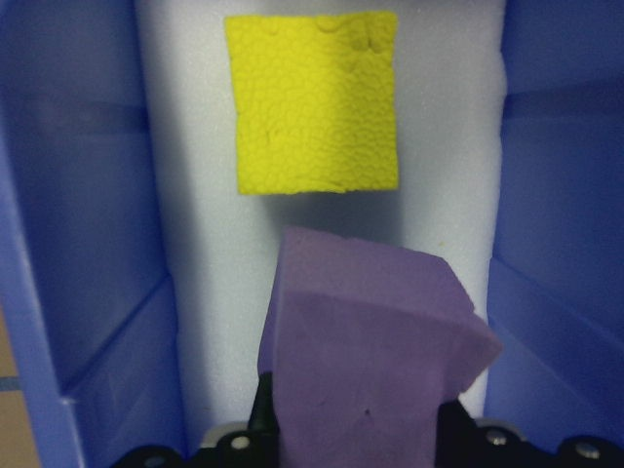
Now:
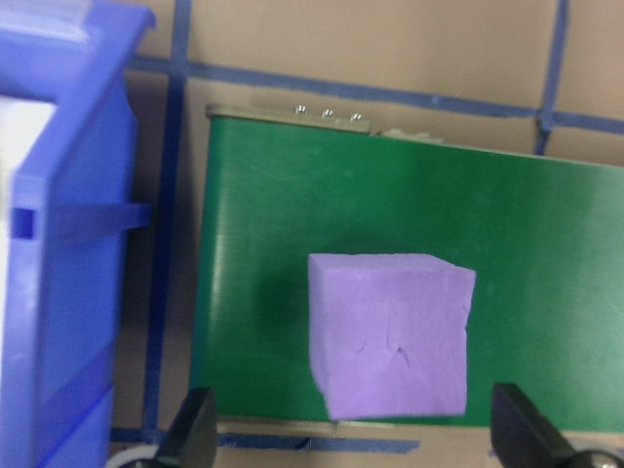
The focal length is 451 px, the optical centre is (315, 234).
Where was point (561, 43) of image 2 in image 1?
out of view
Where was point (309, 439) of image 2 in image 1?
out of view
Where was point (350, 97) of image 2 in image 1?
out of view
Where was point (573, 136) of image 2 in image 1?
out of view
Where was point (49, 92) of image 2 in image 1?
out of view
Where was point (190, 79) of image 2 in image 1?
out of view
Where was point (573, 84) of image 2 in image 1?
out of view
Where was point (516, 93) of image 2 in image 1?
out of view
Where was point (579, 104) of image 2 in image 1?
out of view
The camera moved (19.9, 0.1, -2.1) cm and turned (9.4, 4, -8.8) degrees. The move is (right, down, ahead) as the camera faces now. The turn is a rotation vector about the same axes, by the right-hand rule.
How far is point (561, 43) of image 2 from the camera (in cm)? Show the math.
Match in image 1: out of view, so can't triangulate
Depth by eye ≈ 30.3 cm
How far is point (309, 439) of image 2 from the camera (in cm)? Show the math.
Match in image 1: out of view, so can't triangulate
Depth by eye ≈ 31.1 cm
